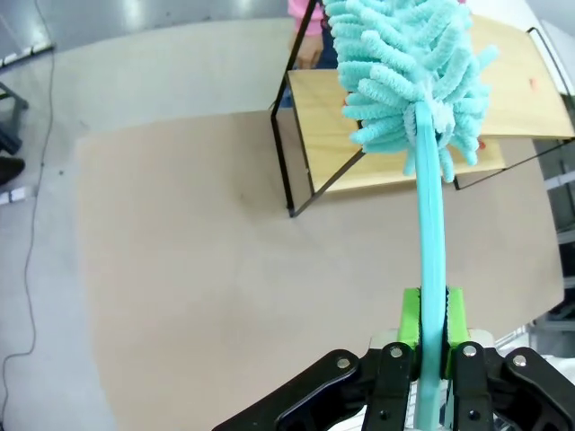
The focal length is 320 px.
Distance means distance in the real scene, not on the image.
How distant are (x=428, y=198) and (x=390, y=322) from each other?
0.610 m

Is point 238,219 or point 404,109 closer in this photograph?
point 404,109

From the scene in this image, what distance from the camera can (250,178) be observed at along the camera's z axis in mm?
609

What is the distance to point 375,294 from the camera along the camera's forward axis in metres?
0.678

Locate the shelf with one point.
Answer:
(395, 165)

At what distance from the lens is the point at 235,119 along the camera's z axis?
2.026 ft

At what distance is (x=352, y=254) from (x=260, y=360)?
28.8 cm

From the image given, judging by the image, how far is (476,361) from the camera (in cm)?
9.1

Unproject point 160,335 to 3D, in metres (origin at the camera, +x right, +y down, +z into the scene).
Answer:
(-0.221, 0.171, 0.488)

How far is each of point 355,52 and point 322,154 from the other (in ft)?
1.014

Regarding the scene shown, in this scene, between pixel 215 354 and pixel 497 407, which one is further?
pixel 215 354

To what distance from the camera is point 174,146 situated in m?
0.560

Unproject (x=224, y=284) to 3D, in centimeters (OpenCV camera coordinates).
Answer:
(-12.2, 9.1, 55.2)

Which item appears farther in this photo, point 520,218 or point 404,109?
point 520,218

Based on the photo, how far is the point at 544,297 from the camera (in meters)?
0.765

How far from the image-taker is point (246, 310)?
0.558 metres

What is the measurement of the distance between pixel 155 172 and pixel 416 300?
20.51 inches

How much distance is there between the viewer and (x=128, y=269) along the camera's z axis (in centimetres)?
48.7
